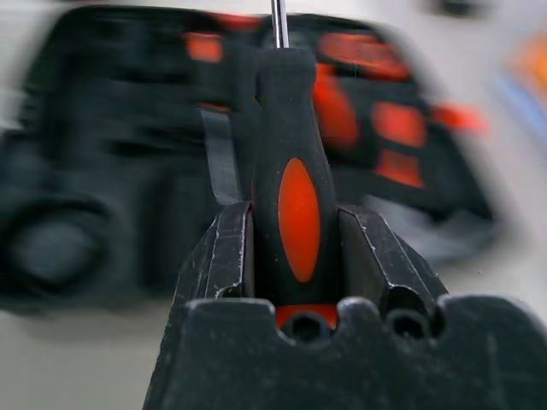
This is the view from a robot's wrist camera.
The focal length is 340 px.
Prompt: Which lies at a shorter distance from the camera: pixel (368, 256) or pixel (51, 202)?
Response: Pixel (368, 256) sits closer.

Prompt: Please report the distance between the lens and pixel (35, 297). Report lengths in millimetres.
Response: It's 140 millimeters away.

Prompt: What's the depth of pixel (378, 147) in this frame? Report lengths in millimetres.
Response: 220 millimeters.

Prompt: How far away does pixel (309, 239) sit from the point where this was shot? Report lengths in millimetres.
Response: Its depth is about 86 millimeters.

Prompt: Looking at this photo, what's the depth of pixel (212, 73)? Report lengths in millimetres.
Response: Pixel (212, 73) sits about 245 millimeters away.

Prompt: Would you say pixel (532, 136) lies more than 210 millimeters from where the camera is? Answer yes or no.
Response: Yes.

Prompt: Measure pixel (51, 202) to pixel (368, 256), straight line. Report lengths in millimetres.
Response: That's roughly 169 millimeters.

